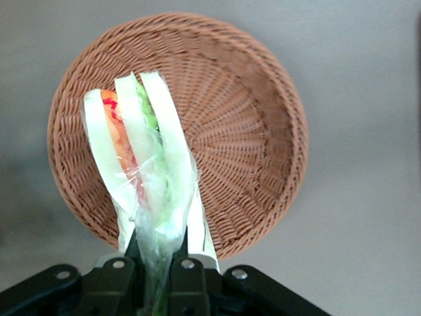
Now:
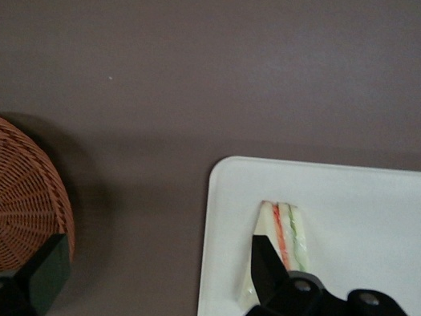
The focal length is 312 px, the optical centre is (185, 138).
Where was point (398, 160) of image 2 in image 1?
out of view
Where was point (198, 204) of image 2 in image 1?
[411, 60]
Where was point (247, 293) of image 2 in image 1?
out of view
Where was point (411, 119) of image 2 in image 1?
out of view
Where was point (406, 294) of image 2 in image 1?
out of view
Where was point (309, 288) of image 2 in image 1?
on the gripper
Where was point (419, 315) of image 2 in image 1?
out of view
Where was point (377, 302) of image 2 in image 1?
on the gripper
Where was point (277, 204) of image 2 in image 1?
out of view
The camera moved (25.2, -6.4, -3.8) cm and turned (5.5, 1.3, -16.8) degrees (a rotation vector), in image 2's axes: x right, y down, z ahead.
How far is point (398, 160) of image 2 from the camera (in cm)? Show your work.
Match in image 1: out of view, so can't triangulate
Depth by eye: about 38.1 cm
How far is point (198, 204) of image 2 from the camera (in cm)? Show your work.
Match in image 1: (411, 60)
Lens distortion: small
Corrected for the turn = (411, 60) rotated by (-5.5, -1.3, 16.8) degrees = (407, 157)
Shift in x = 407 - 198 = 209 px
Pixels from centre = 407 - 185 = 222 px
Depth = (focal length * move right - pixels from centre * move ahead) / shift = (312 * 25.2 - 222 * (-3.8)) / 209 = (7862.4 - (-843.6)) / 209 = 8706 / 209 = 41.7 cm
